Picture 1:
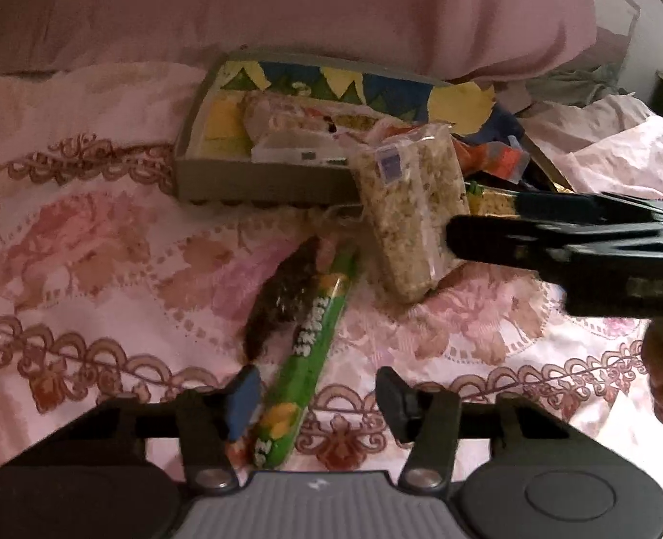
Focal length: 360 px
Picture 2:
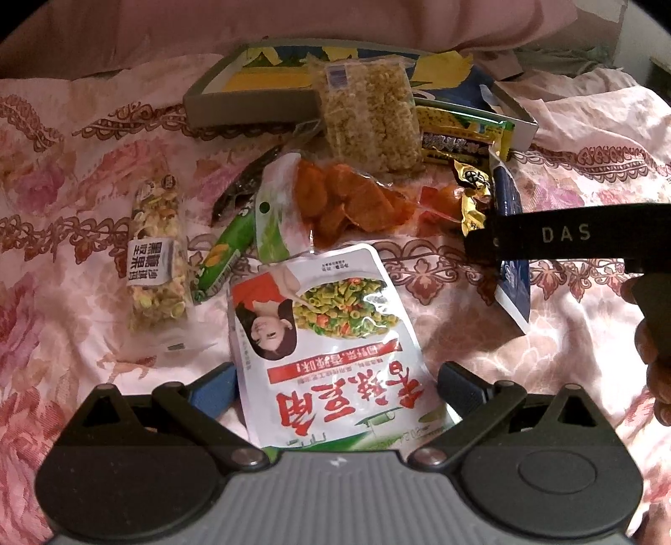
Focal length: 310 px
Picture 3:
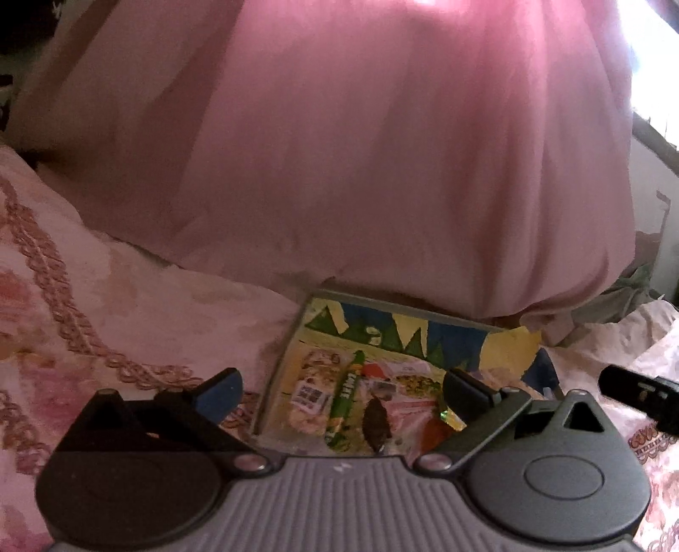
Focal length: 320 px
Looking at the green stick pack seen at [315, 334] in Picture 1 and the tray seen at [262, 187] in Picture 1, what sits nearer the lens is the green stick pack.
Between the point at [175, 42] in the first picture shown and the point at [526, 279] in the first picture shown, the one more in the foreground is the point at [526, 279] in the first picture shown.
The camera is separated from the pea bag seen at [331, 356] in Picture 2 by 14.8 cm.
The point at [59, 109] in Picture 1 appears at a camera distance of 27.4 cm.
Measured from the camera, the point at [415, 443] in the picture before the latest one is 12.5 cm away.
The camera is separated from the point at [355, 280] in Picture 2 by 18.4 cm.
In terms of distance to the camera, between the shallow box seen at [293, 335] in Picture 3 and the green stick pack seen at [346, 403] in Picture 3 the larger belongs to the shallow box.
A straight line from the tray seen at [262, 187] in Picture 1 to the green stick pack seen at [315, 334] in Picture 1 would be 10.9 cm long.
